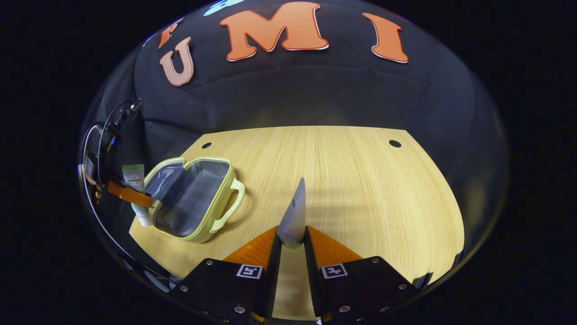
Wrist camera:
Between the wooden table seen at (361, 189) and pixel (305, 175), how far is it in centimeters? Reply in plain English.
distance from pixel (305, 175) to the wooden table seen at (361, 189) is roughly 16.0 centimetres
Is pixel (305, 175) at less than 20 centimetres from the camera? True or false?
false
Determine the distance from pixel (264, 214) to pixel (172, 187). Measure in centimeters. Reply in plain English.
The direct distance between pixel (264, 214) and pixel (172, 187) works out to 31.8 centimetres.
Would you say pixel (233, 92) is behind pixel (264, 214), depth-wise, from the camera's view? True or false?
true
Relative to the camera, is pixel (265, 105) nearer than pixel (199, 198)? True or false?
false
